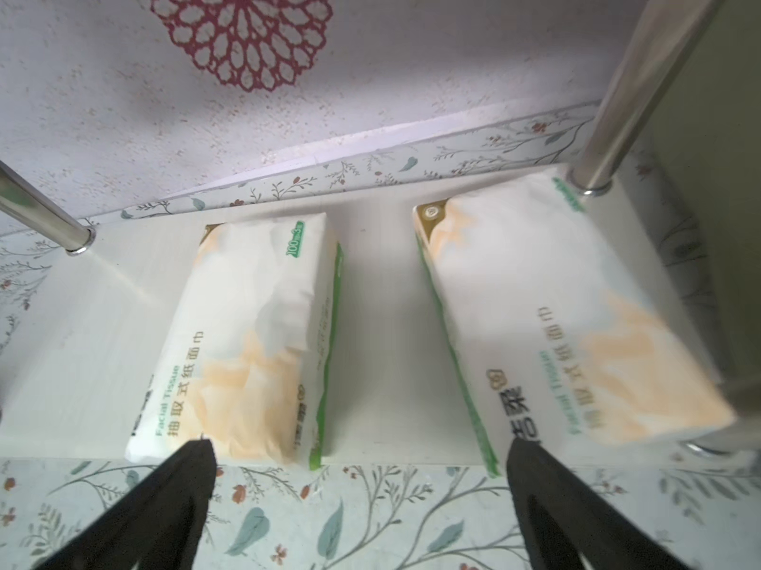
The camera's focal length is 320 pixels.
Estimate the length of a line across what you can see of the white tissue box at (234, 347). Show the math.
Actual size ≈ 12.9 cm
Edges: (222, 463), (249, 221)
Size in pixels = √((249 - 222)² + (463 - 221)²) = 244 px
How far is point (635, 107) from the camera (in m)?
0.187
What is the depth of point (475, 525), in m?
0.211
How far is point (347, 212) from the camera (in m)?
0.273
